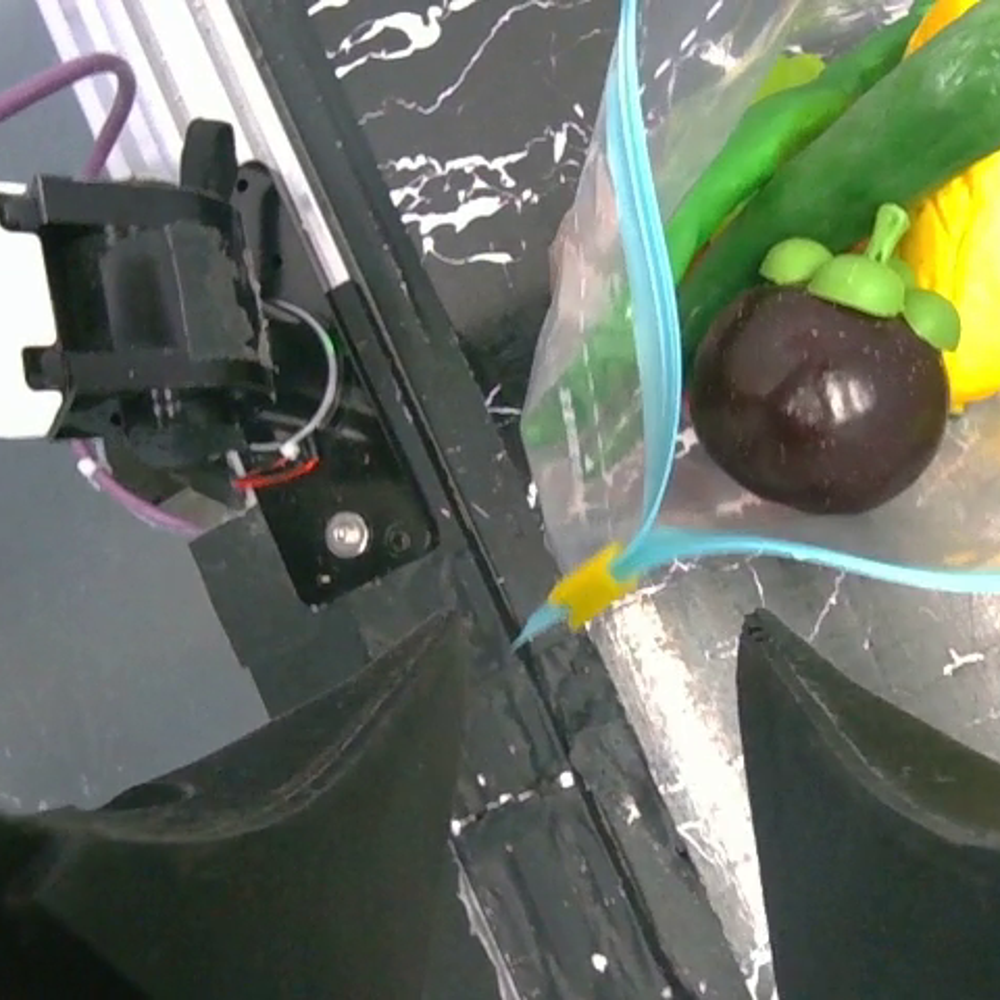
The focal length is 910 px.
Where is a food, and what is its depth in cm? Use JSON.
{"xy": [815, 380], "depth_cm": 19.9}
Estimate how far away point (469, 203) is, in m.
0.394
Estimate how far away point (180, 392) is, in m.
0.283
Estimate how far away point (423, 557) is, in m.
0.399
